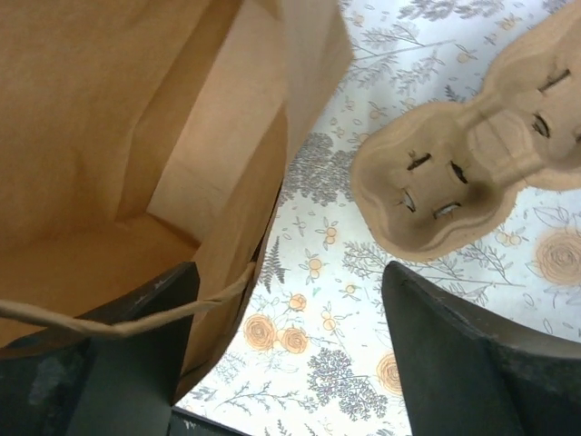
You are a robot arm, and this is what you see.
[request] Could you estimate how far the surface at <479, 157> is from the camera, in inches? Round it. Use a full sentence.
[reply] From the viewpoint of this photo, the surface at <479, 157> is 11 inches away.
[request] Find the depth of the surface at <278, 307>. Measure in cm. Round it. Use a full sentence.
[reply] The surface at <278, 307> sits 41 centimeters from the camera.
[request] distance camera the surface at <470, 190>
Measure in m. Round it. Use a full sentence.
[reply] Looking through the camera, the surface at <470, 190> is about 0.30 meters away.
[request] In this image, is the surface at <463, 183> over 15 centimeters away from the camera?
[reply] Yes
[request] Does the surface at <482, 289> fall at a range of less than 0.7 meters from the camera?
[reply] Yes
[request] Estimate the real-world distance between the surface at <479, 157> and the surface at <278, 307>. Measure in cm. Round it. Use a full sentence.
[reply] Measured in 3D, the distance from the surface at <479, 157> to the surface at <278, 307> is 24 centimeters.
